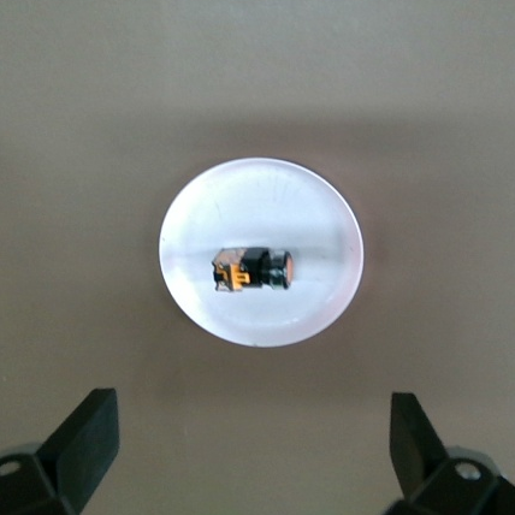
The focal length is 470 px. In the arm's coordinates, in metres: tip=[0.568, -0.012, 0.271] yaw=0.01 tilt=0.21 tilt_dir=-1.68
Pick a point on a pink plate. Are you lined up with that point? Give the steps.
Pink plate: pixel (264, 190)
Where the gripper would land: (281, 204)
Gap right in the picture ≈ -0.015 m
Gap up in the picture ≈ 0.012 m
Picture right, in the arm's axes = (cos(yaw), sin(yaw)) = (cos(0.01), sin(0.01)) = (1.000, 0.010)
Picture up, in the arm's axes = (-sin(yaw), cos(yaw)) = (-0.010, 1.000)
Move = gap right * picture right + gap up * picture up = -0.015 * (1.000, 0.010) + 0.012 * (-0.010, 1.000) = (-0.015, 0.012) m
Target = tip + move = (0.568, -0.012) + (-0.015, 0.012) = (0.553, 0.000) m
Length of the move = sqrt((-0.015)^2 + 0.012^2) = 0.019 m
Lined up (within 0.02 m)? 0.019 < 0.02, so yes
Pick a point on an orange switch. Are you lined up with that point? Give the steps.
Orange switch: pixel (252, 270)
Where the gripper would land: (281, 204)
Gap right in the picture ≈ -0.025 m
Gap up in the picture ≈ -0.050 m
Picture right, in the arm's axes = (cos(yaw), sin(yaw)) = (cos(0.01), sin(0.01)) = (1.000, 0.010)
Picture up, in the arm's axes = (-sin(yaw), cos(yaw)) = (-0.010, 1.000)
Move = gap right * picture right + gap up * picture up = -0.025 * (1.000, 0.010) + (-0.050) * (-0.010, 1.000) = (-0.025, -0.050) m
Target = tip + move = (0.568, -0.012) + (-0.025, -0.050) = (0.543, -0.062) m
Length of the move = sqrt((-0.025)^2 + (-0.050)^2) = 0.056 m
Lined up (within 0.02 m)? 0.056 >= 0.02, so no
